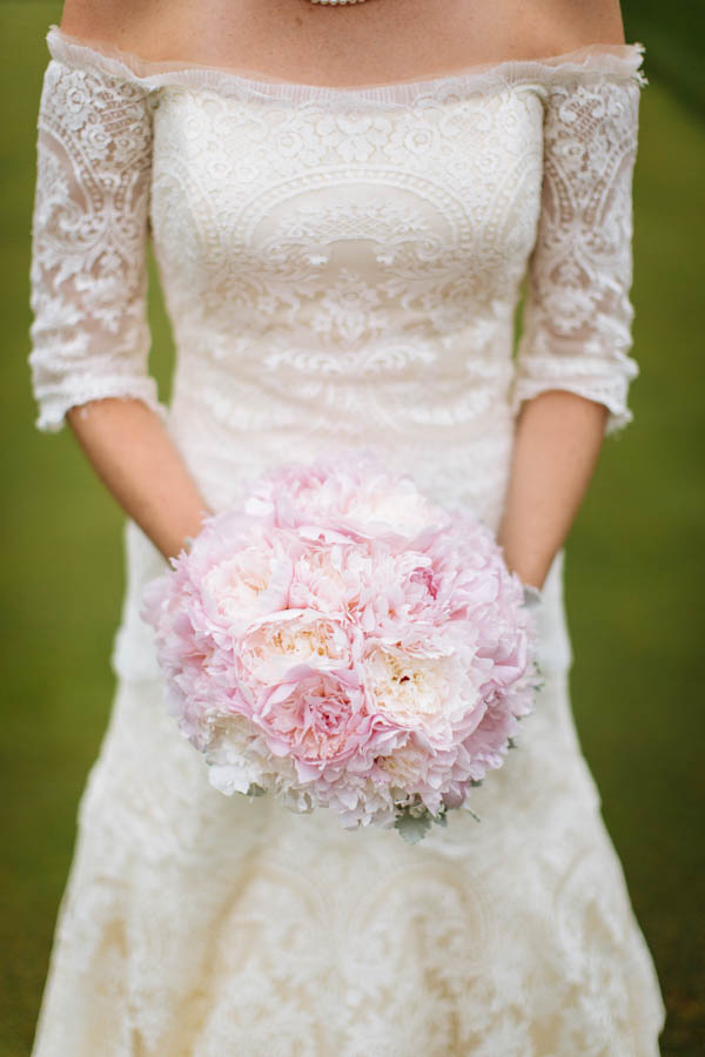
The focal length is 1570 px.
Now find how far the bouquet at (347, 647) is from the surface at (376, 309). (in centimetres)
roughly 32.1 centimeters
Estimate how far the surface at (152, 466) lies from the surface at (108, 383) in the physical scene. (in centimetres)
roughly 7.3 centimeters
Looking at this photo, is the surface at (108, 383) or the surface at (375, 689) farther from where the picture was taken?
the surface at (108, 383)
